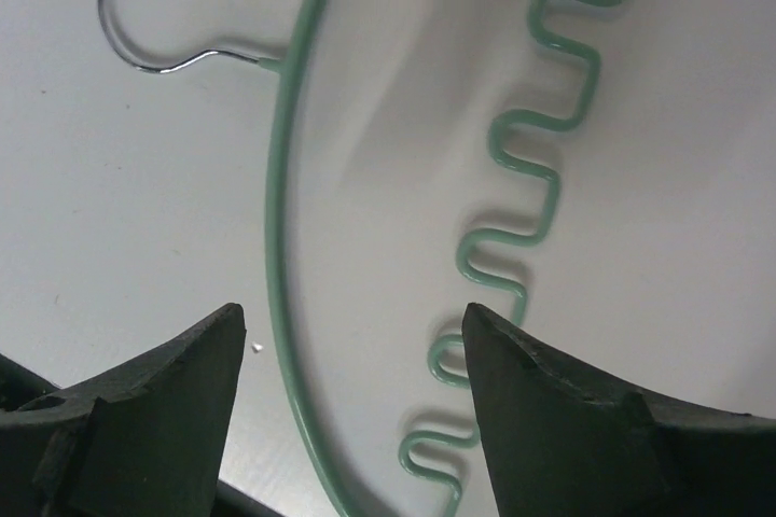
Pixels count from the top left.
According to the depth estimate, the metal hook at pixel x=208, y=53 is 188 millimeters from the camera.
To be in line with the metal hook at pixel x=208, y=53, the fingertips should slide 60 millimeters to the left.
